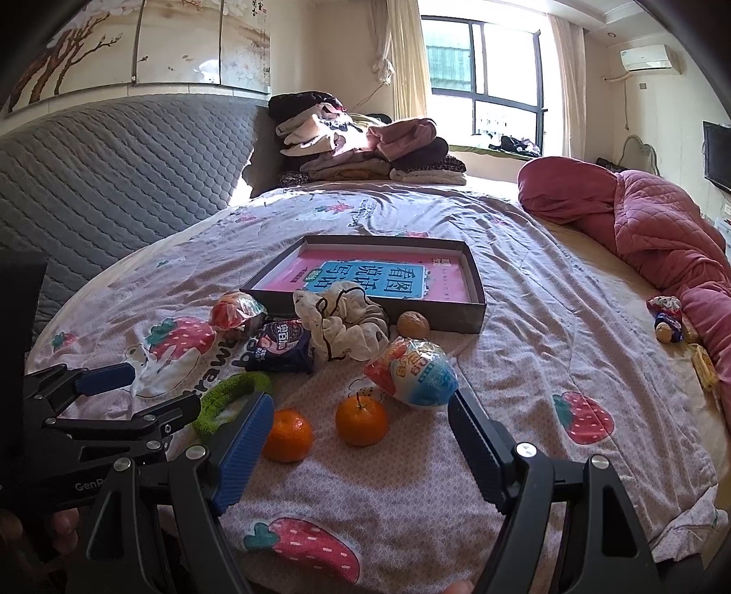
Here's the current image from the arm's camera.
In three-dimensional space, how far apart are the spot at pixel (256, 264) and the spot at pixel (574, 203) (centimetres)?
91 centimetres.
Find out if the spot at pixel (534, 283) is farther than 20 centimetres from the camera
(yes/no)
Yes.
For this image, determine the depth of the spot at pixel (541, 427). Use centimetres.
18 centimetres.
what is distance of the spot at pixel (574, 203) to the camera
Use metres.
0.64 metres.
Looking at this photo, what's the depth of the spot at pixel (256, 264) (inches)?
19 inches.
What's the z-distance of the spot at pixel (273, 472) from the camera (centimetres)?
17 centimetres.
